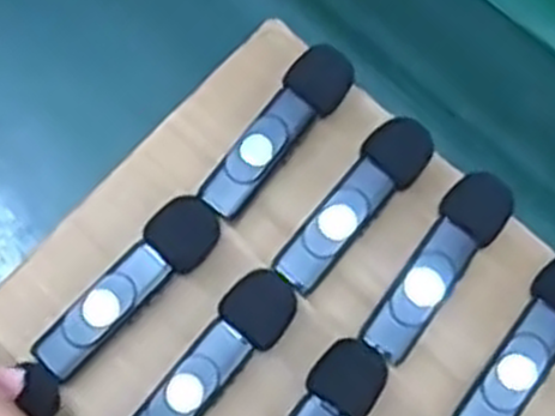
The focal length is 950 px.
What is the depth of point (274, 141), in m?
0.298
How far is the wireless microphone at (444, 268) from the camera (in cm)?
29.1
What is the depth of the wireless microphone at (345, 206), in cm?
29.6
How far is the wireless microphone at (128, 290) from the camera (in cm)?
28.4
